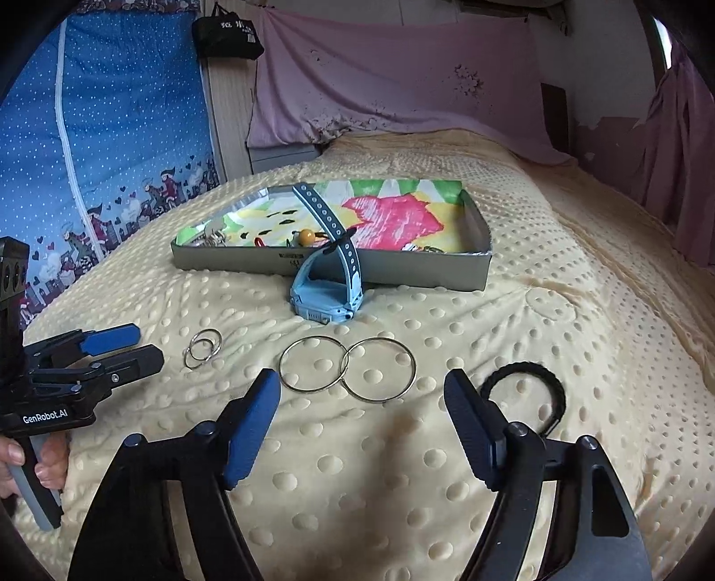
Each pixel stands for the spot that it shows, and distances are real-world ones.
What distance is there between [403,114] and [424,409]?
1.428m

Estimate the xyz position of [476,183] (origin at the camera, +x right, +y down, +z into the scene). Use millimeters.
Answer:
(247, -249, 507)

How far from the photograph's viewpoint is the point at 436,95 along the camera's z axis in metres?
1.189

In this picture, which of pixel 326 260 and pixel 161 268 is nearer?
pixel 326 260

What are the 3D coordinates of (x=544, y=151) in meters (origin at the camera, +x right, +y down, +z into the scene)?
(0.937, -0.760, 1.001)

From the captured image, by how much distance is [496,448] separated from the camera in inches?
2.55

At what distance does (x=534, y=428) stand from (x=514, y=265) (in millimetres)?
184

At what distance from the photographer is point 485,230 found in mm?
246

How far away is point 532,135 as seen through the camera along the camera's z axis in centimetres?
112.2

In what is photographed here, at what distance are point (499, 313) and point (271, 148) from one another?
152.5 centimetres

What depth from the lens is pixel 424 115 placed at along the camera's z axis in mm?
1110

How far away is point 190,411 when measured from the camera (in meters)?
0.139

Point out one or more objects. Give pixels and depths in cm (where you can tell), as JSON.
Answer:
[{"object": "shallow grey box", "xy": [402, 268], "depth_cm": 21.2}, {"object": "black braided bracelet", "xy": [532, 385]}, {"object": "blue patterned cloth", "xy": [112, 157]}, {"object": "blue watch", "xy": [324, 295], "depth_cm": 21.6}]

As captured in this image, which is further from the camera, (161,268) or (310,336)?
(161,268)

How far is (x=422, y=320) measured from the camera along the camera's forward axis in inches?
7.36

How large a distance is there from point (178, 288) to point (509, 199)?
524 mm

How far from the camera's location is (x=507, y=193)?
451 mm

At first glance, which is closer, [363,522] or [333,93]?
[363,522]
